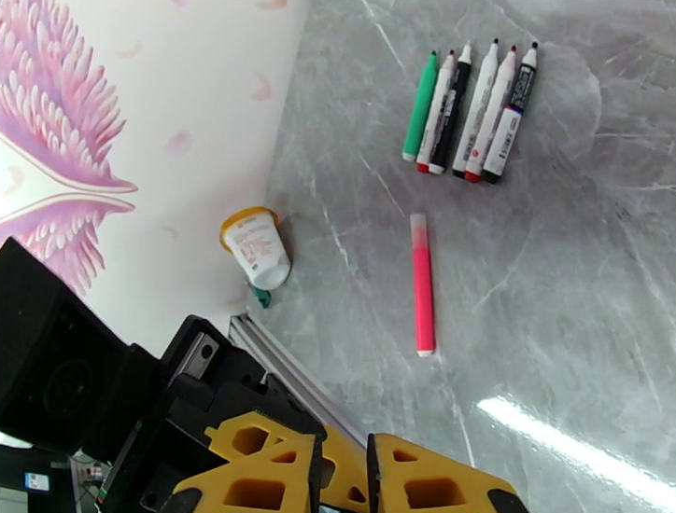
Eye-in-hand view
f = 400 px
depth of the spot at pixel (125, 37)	54.1 cm
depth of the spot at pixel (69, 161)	55.8 cm
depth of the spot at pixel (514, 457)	26.2 cm
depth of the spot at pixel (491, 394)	29.2 cm
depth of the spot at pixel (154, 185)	65.2 cm
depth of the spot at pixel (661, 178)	18.6 cm
